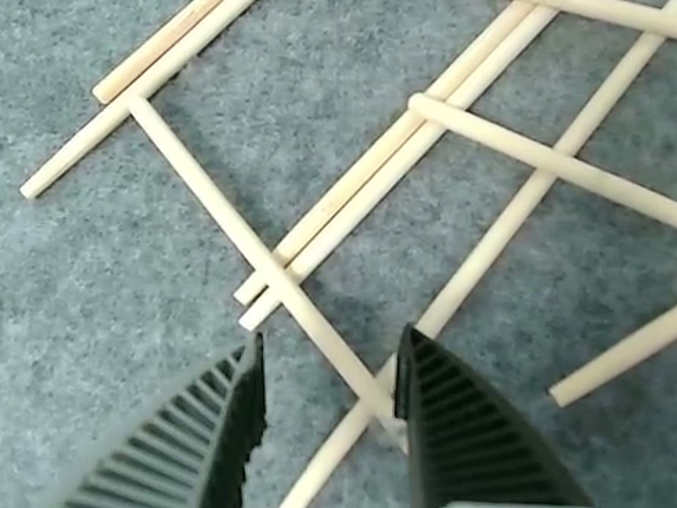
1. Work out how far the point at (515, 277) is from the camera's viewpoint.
~6 in
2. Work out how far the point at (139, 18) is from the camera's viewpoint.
~7 in
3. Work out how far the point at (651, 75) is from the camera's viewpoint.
~7 in
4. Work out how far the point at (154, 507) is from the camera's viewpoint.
~3 in
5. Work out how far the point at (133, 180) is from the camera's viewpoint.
~7 in
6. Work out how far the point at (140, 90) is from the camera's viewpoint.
~7 in
